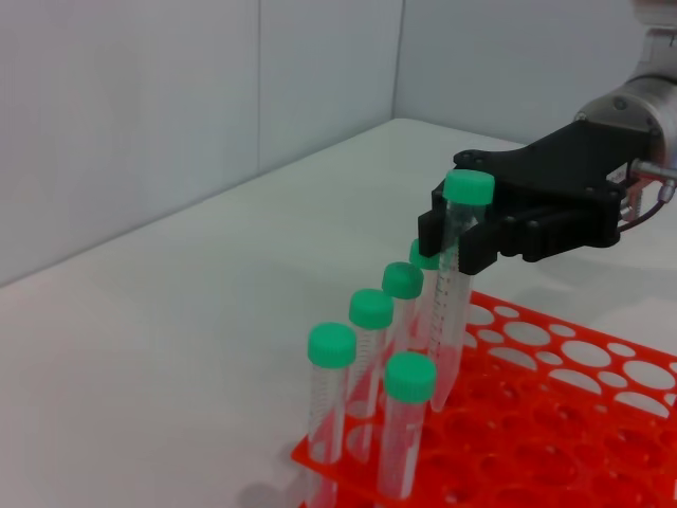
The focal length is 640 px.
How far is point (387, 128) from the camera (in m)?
1.006
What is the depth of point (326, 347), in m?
0.269
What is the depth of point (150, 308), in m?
0.498
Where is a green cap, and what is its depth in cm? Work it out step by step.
Pixel: (409, 370)
Opposite edges: (385, 374), (435, 381)
Apparent size = √((435 − 385)² + (381 − 374)²) = 50 px
True size ≈ 2.0 cm
Depth = focal length × true size ÷ apparent size = 640 × 2.0 ÷ 50 = 25.6 cm
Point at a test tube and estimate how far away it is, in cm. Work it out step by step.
Pixel: (469, 189)
Opposite edges: (441, 409), (470, 171)
Apparent size = √((470 − 441)² + (409 − 171)²) = 240 px
True size ≈ 12.7 cm
Depth = focal length × true size ÷ apparent size = 640 × 12.7 ÷ 240 = 33.9 cm
